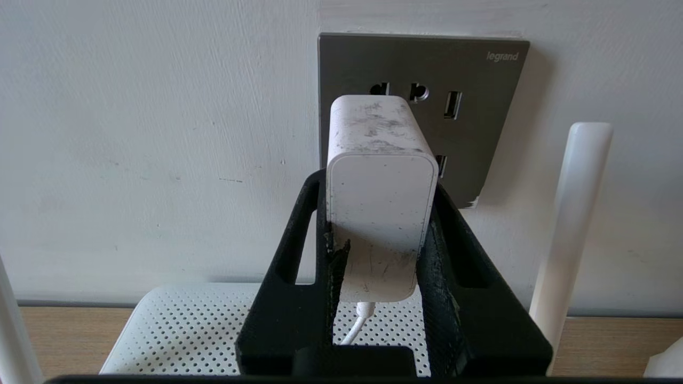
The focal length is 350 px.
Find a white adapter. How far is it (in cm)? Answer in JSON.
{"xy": [382, 168], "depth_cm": 9.1}
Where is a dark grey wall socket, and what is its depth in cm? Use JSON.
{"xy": [454, 73], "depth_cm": 14.7}
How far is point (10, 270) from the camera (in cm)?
22.9
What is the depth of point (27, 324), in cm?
23.4
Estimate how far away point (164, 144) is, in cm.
17.7
